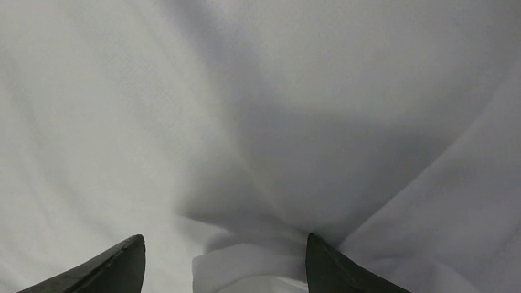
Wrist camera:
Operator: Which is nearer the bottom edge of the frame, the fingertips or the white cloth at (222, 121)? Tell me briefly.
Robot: The fingertips are closer to the bottom edge than the white cloth at (222, 121).
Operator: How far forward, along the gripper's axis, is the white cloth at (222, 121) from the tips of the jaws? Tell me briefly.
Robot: Approximately 2.7 cm.
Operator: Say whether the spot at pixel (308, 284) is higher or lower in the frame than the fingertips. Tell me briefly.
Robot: The spot at pixel (308, 284) is lower in the frame.
